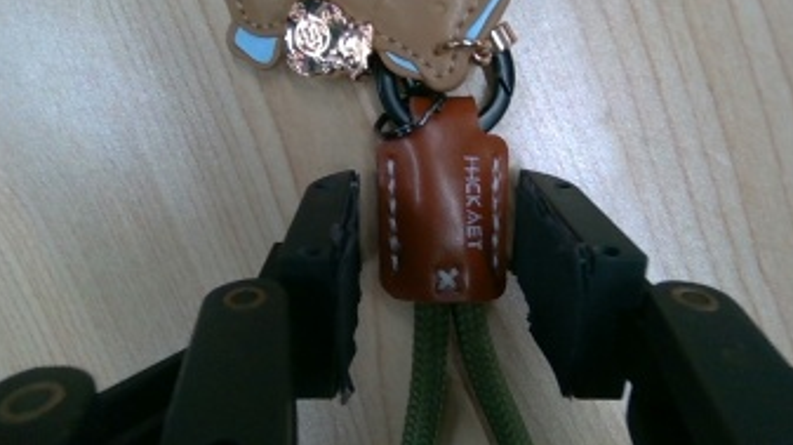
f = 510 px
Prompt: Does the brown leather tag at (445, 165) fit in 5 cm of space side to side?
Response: Yes

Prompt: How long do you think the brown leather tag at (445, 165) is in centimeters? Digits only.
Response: 3.6

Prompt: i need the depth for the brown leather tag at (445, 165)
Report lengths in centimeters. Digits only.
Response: 9.7

